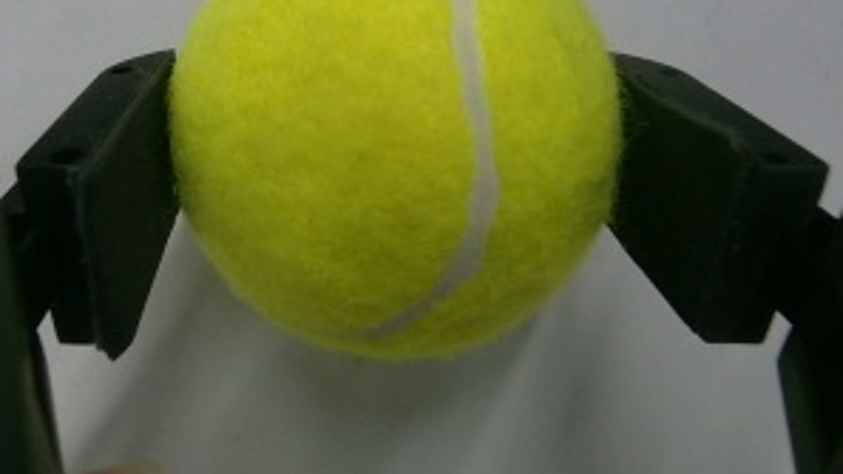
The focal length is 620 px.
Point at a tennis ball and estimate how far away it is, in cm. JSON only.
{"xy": [398, 134], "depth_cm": 7.3}
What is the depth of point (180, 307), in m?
0.112
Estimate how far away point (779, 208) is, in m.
0.074
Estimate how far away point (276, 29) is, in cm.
7.6
